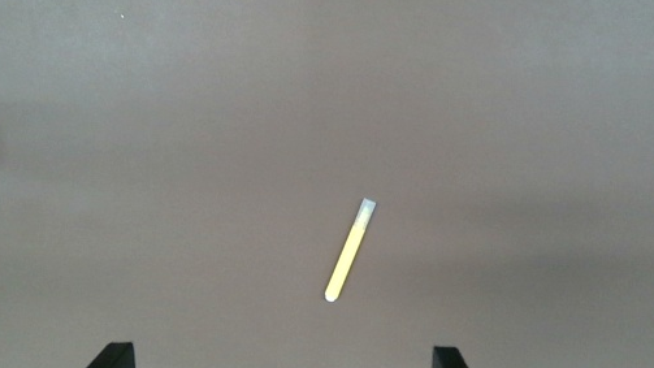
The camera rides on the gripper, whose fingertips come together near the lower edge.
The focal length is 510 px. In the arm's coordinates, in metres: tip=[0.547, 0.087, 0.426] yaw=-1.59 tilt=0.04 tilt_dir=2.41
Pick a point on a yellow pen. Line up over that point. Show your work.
Yellow pen: pixel (346, 250)
Going straight down, the gripper lands at: (318, 170)
Offset right in the picture ≈ 0.033 m
Offset up in the picture ≈ -0.097 m
Picture right, in the arm's axes = (cos(yaw), sin(yaw)) = (cos(-1.59), sin(-1.59)) = (-0.019, -1.000)
Picture up, in the arm's axes = (-sin(yaw), cos(yaw)) = (1.000, -0.019)
Move = offset right × picture right + offset up × picture up = 0.033 × (-0.019, -1.000) + (-0.097) × (1.000, -0.019) = (-0.098, -0.031) m
New position = tip + move = (0.547, 0.087) + (-0.098, -0.031) = (0.449, 0.056) m
Distance to move = √((-0.098)² + (-0.031)²) = 0.103 m
Lined up before moving (within 0.02 m)? 0.103 ≥ 0.02, so no
